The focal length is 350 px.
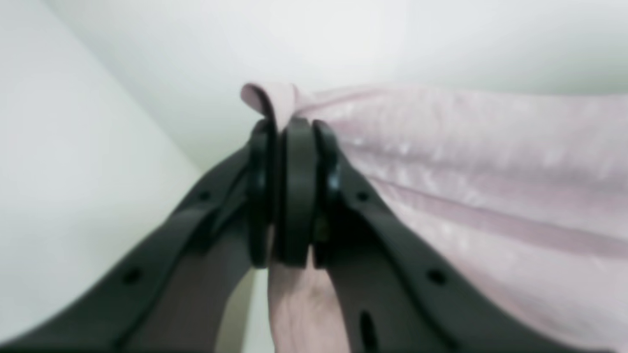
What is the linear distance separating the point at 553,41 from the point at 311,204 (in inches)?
21.96

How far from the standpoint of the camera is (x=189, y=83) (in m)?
0.60

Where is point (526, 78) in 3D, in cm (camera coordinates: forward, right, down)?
(55.0, 32.5, -15.2)

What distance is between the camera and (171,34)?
514 millimetres

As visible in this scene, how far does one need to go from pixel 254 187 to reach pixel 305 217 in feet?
0.05

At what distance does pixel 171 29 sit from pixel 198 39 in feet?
0.14

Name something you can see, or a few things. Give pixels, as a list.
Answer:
- t-shirt (479, 185)

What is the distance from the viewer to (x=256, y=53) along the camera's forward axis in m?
0.54

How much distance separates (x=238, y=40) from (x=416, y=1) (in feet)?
0.85

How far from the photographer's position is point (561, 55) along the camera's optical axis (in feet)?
1.69

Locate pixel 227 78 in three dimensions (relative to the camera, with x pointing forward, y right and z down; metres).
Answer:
(0.585, -0.151, -0.170)

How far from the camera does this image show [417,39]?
0.50m

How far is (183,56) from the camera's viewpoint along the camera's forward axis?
0.55 meters

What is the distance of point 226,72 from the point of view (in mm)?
575

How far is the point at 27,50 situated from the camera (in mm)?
446
